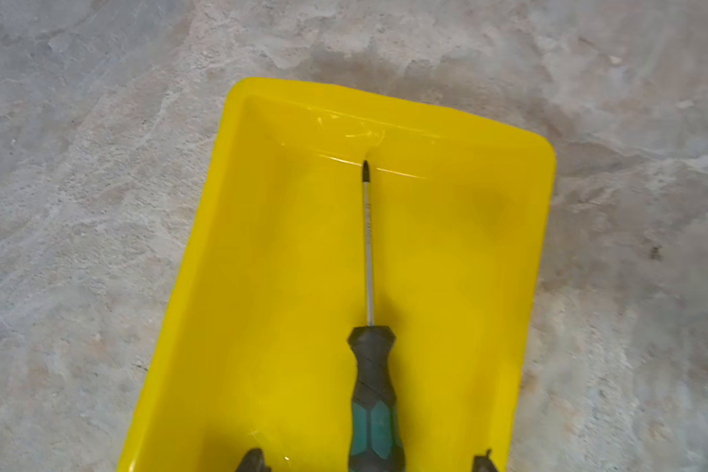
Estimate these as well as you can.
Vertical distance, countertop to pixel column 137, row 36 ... 0.0 centimetres
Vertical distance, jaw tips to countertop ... 19.6 centimetres
